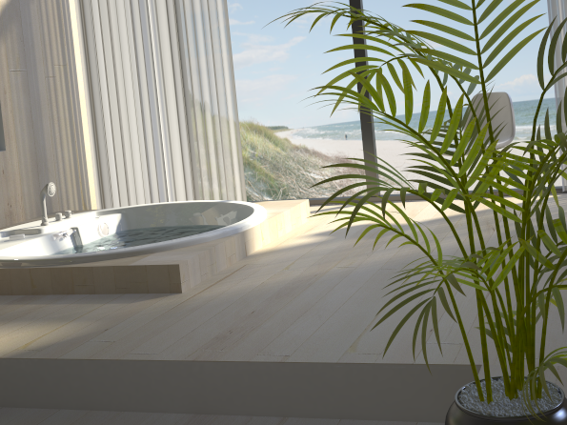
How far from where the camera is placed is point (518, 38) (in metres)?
14.8

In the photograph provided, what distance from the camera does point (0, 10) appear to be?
535 cm

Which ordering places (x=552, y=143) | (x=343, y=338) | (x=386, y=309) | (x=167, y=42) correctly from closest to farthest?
1. (x=552, y=143)
2. (x=343, y=338)
3. (x=386, y=309)
4. (x=167, y=42)

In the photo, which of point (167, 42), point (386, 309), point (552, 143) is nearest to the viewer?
point (552, 143)

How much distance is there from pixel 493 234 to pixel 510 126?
90 centimetres

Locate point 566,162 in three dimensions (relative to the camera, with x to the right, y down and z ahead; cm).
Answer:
(62, -11, 181)

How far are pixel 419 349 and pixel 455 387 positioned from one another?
20 cm

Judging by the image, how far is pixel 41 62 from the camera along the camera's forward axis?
18.8ft

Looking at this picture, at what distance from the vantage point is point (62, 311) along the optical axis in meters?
3.61

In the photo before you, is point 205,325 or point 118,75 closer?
point 205,325

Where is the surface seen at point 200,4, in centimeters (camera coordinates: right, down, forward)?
(-57, -142, 571)

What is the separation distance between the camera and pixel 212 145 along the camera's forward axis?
5849 millimetres

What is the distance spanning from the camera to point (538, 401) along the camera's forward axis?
1.62 metres

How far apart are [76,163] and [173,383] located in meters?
3.56

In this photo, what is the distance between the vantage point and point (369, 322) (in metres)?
2.96

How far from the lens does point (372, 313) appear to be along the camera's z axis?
10.0 ft

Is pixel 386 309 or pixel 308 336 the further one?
pixel 386 309

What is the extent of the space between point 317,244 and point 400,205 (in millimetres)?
1126

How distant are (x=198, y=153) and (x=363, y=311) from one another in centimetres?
297

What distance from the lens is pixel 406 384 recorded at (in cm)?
252

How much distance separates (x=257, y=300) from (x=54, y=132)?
9.72 ft

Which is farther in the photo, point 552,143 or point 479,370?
point 479,370

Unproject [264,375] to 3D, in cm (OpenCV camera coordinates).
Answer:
(-6, 50, 269)
